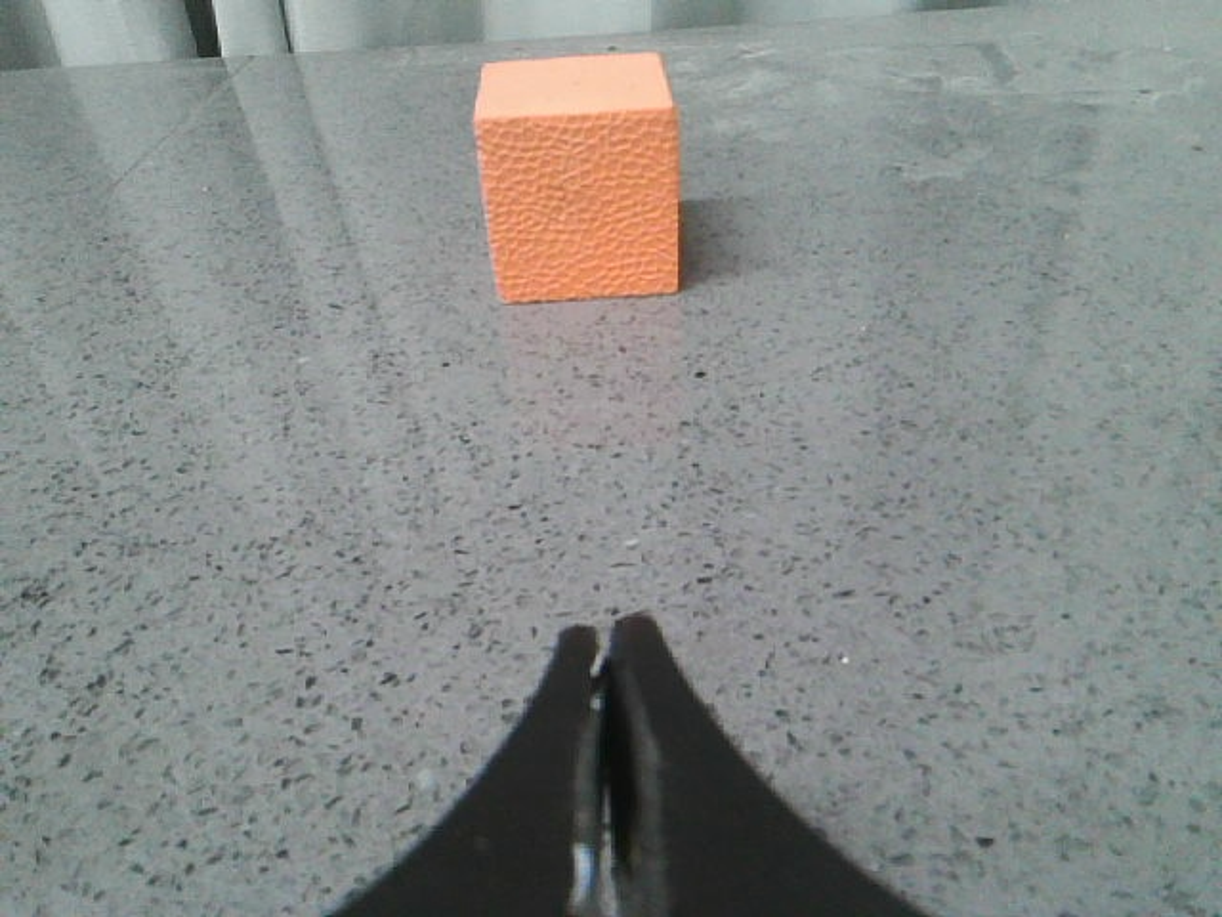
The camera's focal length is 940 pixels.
How wide does the orange cube measure (m)? Return JSON.
=> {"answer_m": 0.060}
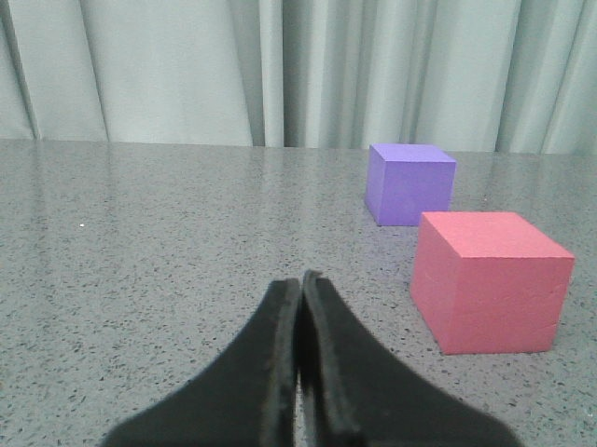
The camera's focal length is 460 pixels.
How wide does the purple cube at (411,182) measure (m)? Return JSON.
=> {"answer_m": 0.080}
